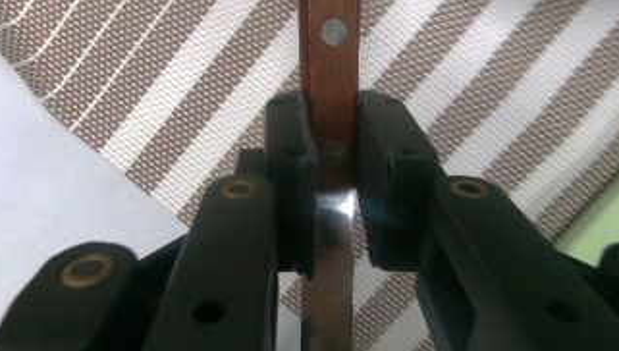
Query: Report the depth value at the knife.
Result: 9.8 centimetres
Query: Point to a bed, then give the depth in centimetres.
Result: I'd need a view that shows the bed, and this one doesn't.
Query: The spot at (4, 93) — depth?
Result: 14.1 centimetres
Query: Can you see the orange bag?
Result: no
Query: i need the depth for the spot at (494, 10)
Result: 12.8 centimetres
